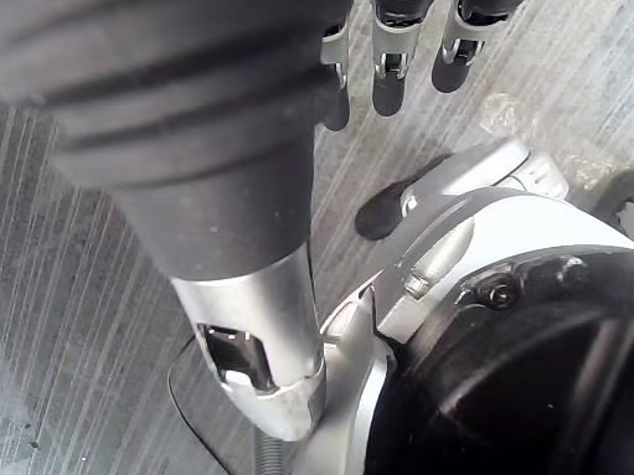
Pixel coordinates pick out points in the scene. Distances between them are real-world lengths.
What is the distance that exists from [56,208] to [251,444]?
57.9 cm

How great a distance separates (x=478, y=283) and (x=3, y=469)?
1.259 metres

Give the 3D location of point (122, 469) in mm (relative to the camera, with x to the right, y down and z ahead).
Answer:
(-436, 520, 826)

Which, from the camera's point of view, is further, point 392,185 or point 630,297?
point 392,185

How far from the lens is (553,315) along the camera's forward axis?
75 millimetres

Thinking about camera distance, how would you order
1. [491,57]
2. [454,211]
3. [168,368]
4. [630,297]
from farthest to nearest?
[168,368] → [491,57] → [454,211] → [630,297]

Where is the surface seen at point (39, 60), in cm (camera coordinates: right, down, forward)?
(-3.3, -2.1, 4.7)

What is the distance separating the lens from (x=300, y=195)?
67mm

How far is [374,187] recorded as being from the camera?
0.593 meters

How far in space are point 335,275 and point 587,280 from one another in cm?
57.5

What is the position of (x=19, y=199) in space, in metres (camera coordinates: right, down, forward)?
(-0.529, -0.067, 0.688)

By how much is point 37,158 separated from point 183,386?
1.590 ft

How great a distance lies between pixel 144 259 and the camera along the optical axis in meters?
0.680

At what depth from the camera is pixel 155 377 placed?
2.447 ft

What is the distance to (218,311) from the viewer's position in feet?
0.227

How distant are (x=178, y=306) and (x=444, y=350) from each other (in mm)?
678

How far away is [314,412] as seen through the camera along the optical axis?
0.281ft

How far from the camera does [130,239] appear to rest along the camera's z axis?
67.4 centimetres

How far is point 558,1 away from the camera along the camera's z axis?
0.494 meters

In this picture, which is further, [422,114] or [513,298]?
[422,114]

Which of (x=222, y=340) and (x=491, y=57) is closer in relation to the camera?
(x=222, y=340)

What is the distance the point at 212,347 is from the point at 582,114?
2.058 feet

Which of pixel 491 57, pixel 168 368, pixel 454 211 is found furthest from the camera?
pixel 168 368
